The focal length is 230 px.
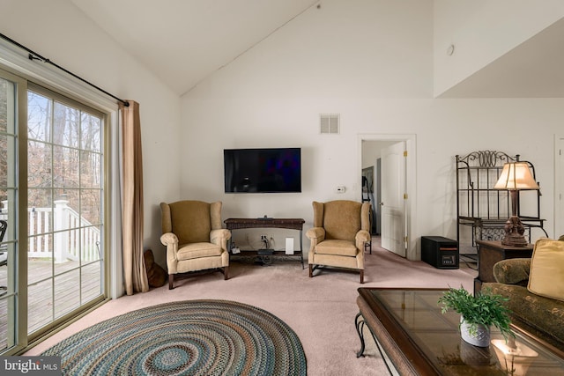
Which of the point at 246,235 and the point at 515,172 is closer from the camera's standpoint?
the point at 515,172

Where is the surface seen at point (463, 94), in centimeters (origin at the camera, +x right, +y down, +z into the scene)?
(286, -148, 367)

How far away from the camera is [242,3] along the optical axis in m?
2.80

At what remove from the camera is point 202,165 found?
3.91 meters

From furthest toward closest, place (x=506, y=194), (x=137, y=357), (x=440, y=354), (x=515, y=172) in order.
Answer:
(x=506, y=194) → (x=515, y=172) → (x=137, y=357) → (x=440, y=354)

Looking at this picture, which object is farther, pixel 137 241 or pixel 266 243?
pixel 266 243

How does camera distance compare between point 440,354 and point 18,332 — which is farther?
point 18,332

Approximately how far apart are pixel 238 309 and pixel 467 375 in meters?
1.74

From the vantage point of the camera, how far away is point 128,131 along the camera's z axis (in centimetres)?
247

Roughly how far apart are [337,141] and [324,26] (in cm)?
183

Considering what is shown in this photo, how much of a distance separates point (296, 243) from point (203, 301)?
1.89 metres

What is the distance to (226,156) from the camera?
3693 millimetres

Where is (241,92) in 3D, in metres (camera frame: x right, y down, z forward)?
(-0.67, -1.60, 3.86)

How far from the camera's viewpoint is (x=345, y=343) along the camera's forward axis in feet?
5.49

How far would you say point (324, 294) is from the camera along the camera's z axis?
2496 mm

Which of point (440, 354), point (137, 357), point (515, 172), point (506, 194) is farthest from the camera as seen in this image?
point (506, 194)

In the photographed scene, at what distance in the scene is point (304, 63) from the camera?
3.80 meters

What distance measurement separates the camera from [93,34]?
2143mm

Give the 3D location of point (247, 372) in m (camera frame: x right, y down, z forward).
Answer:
(-0.21, 1.12, 1.41)

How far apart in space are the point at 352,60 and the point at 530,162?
129 inches

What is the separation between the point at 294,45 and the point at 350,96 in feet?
4.02

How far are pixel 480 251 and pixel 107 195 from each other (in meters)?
3.82

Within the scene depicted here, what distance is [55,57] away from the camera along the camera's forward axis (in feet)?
5.91
